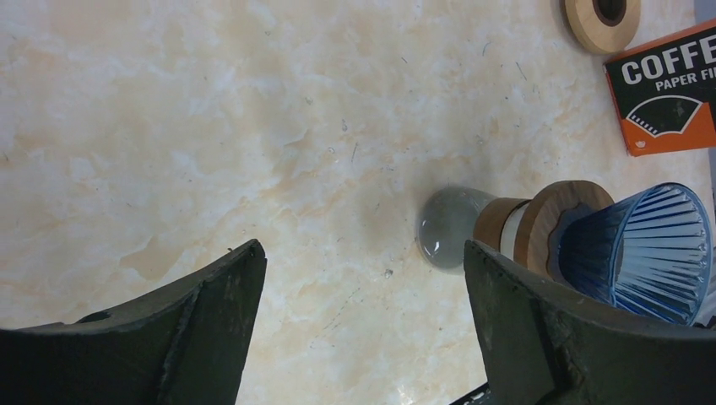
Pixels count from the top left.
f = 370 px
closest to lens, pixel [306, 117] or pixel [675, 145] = Pixel [306, 117]
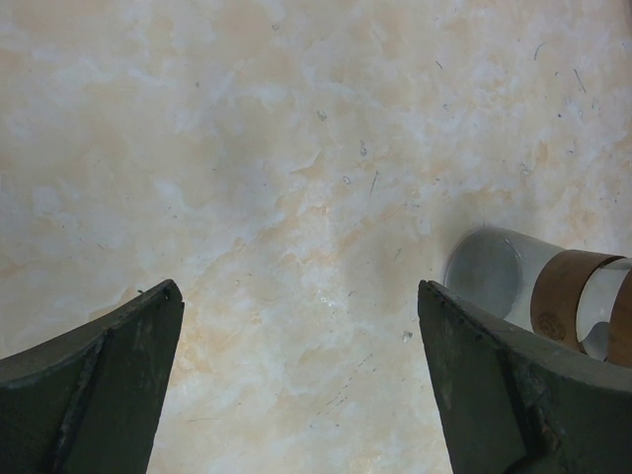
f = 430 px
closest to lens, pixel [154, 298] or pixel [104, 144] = Pixel [154, 298]
